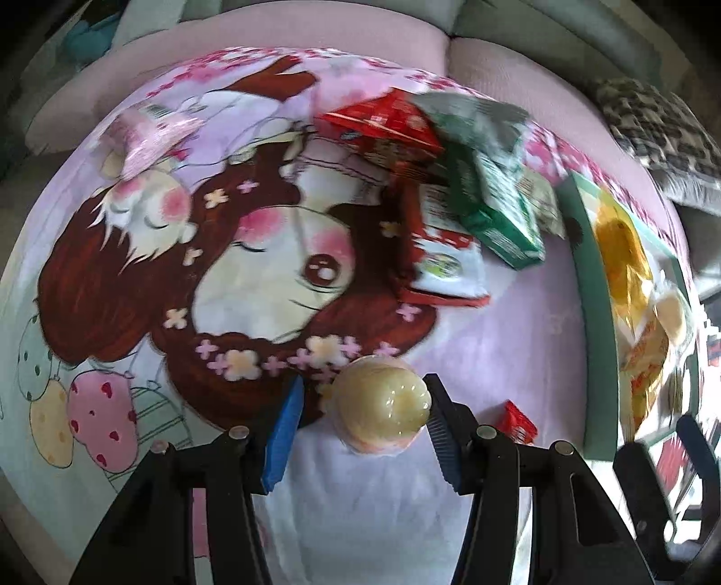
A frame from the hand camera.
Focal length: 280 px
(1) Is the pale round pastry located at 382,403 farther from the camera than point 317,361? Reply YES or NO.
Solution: NO.
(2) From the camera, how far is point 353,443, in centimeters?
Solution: About 10.1 centimeters.
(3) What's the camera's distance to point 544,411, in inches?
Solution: About 5.1 inches.
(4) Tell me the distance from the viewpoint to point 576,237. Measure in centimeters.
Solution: About 16.2 centimeters.
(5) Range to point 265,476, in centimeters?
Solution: About 6.3 centimeters.
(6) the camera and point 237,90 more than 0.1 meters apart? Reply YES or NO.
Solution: YES.
